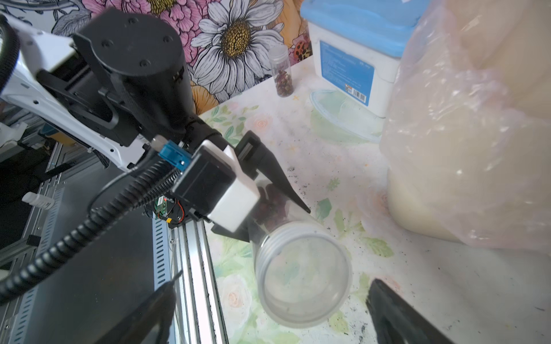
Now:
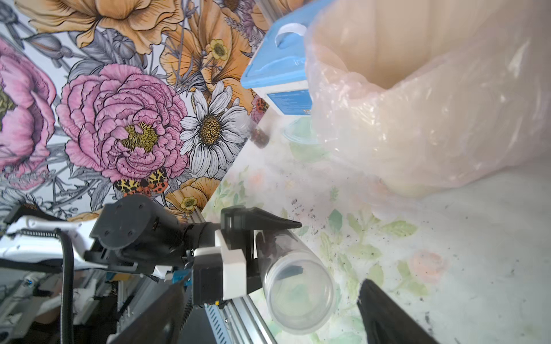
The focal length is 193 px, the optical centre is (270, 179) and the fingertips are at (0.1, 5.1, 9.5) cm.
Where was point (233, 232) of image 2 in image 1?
[246, 160]
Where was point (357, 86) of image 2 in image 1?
[501, 92]
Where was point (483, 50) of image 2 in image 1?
out of view
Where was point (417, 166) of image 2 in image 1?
[464, 213]
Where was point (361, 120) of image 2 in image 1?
[479, 135]
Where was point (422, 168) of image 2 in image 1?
[463, 217]
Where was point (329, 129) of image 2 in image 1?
[420, 122]
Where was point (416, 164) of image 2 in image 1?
[465, 211]
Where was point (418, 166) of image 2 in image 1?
[464, 213]
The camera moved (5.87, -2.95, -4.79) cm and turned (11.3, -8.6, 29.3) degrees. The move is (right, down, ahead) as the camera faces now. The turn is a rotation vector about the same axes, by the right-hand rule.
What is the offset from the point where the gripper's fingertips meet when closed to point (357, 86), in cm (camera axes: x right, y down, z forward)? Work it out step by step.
Match in image 1: (501, 92)
Lens distortion: small
Without the rotation = (501, 92) rotated by (-11.3, 8.6, -29.3) degrees = (473, 12)
Parallax in x = 473 - 357 = 116 px
Pixels from centre = 473 - 270 = 203 px
Depth = (focal length × move right - pixels from centre × move ahead) / parallax = (193 × 5.87 - 203 × (-4.79)) / 116 = (1132.91 - (-972.37)) / 116 = 2105.28 / 116 = 18.1 cm
Right of the camera ≈ 8.2 cm
Down from the camera ≈ -8.2 cm
Offset = (right, down, depth) - fingertips = (8.2, -8.2, 18.1) - (0.1, 5.1, 9.5) = (8.1, -13.3, 8.6) cm
Is that point where the fingertips would close? no
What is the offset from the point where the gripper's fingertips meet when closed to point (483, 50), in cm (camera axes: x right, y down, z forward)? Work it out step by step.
Match in image 1: out of view, so can't triangulate
Depth ≈ 13.4 cm
Right of the camera ≈ 14.8 cm
Down from the camera ≈ -8.4 cm
Offset = (right, down, depth) - fingertips = (14.8, -8.4, 13.4) - (0.1, 5.1, 9.5) = (14.7, -13.5, 3.9) cm
Is that point where the fingertips would close? no
